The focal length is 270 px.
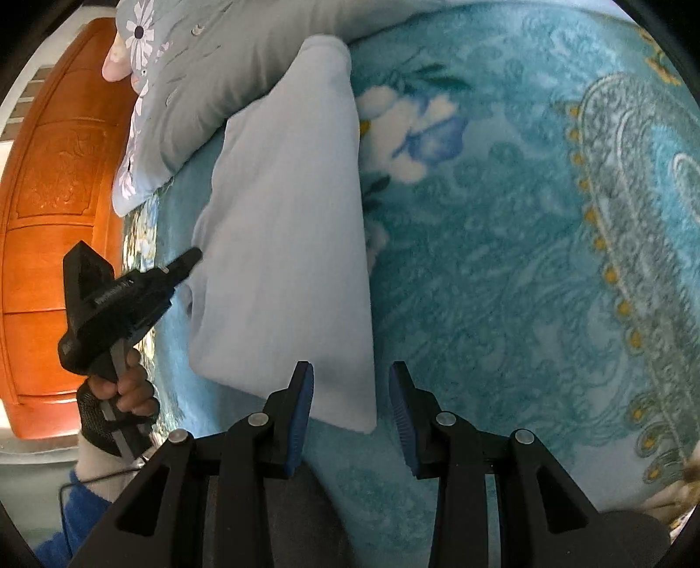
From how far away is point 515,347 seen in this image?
10.5cm

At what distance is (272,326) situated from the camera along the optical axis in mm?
167

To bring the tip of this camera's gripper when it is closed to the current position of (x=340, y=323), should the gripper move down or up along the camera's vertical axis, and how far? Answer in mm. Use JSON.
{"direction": "up", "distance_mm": 24}

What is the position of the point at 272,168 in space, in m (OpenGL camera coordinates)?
(-0.053, 0.091, -0.165)

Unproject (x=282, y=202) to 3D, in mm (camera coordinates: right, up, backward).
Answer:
(-43, 62, -159)

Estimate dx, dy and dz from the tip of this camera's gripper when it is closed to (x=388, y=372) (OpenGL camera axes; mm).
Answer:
(20, -4, -15)

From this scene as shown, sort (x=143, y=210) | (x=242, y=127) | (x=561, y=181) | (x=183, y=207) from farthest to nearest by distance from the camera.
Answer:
(x=143, y=210) > (x=183, y=207) > (x=242, y=127) > (x=561, y=181)

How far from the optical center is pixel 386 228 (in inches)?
5.50

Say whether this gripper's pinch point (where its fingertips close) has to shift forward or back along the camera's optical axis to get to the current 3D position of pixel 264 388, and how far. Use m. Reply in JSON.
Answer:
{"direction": "forward", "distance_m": 0.045}

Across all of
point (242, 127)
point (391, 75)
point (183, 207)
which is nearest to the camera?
point (391, 75)

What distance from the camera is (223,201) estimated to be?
7.92 inches

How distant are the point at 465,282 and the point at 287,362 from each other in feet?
0.373

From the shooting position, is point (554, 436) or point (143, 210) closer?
point (554, 436)

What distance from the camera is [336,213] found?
13.7 centimetres

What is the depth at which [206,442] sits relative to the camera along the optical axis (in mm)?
69

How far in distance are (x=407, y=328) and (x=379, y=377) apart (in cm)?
3.4

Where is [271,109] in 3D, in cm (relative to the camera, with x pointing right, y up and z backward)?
(-5.9, 14.4, -15.9)

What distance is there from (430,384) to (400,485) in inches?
2.95

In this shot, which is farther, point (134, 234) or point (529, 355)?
point (134, 234)

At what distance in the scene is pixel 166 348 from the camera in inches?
14.64

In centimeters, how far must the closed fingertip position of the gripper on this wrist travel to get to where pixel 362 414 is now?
3.0

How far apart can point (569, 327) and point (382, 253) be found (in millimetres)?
103

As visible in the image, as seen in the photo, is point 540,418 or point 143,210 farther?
point 143,210

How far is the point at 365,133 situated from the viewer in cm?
14.3

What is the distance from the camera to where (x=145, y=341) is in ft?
1.561

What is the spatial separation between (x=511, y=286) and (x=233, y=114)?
0.309 m

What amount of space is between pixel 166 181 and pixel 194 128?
0.176m
